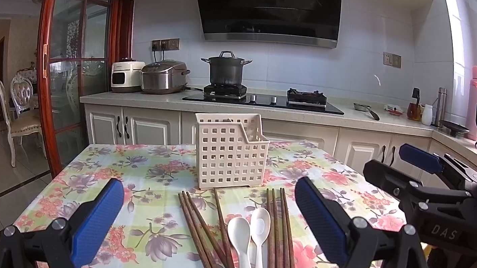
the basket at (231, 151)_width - 0.148 m
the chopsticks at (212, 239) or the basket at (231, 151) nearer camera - the chopsticks
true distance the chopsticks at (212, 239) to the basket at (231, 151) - 0.179 m
